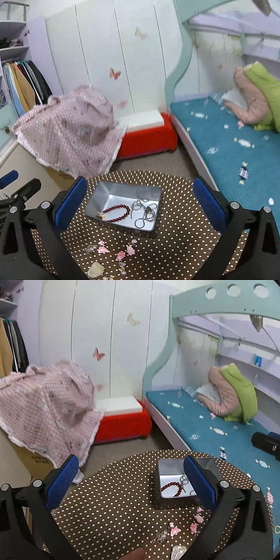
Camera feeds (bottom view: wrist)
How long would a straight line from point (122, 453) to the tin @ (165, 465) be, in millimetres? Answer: roughly 1049 millimetres
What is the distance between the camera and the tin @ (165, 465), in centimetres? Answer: roughly 28.4 centimetres
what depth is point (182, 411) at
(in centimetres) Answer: roughly 120.8 centimetres
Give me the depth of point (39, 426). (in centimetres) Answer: roughly 56.7 centimetres
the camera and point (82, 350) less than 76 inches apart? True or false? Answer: true
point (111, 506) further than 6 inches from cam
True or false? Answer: true
